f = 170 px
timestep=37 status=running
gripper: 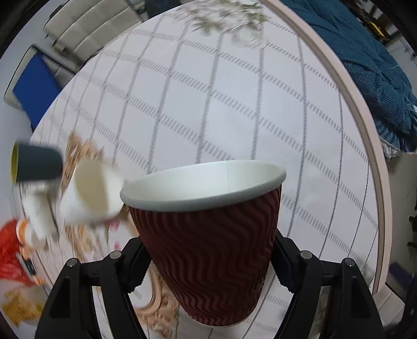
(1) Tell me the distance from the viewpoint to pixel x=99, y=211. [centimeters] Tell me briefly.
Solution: 14.7 centimeters from the camera.
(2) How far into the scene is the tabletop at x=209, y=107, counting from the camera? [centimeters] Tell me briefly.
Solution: Its depth is about 17.4 centimeters.
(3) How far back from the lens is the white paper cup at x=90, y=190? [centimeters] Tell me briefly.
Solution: Looks like 14.8 centimeters.
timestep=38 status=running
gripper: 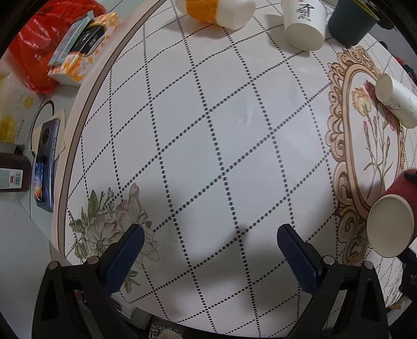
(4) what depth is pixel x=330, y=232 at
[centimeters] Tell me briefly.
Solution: It's 16.9 centimeters away.
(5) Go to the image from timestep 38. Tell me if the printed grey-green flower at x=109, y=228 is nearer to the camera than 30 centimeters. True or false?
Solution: true
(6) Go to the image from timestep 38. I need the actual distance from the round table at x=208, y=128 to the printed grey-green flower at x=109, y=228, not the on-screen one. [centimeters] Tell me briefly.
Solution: Around 19.9 centimeters.
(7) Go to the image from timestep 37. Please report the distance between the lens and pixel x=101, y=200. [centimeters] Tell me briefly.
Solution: Close to 15.8 centimeters.
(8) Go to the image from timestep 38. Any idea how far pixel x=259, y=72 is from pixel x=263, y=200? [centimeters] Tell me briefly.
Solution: Around 17.2 centimeters, point to point.
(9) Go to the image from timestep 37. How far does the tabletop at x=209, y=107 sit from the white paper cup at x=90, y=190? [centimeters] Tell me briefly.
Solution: Somewhere around 16.2 centimeters.
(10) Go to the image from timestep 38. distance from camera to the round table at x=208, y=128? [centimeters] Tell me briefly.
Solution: Depth: 19.5 centimeters.
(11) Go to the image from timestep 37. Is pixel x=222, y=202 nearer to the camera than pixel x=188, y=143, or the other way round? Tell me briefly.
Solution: Should be pixel x=222, y=202.
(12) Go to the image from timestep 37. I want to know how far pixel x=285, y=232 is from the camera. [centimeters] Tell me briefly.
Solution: Depth: 15.8 centimeters.
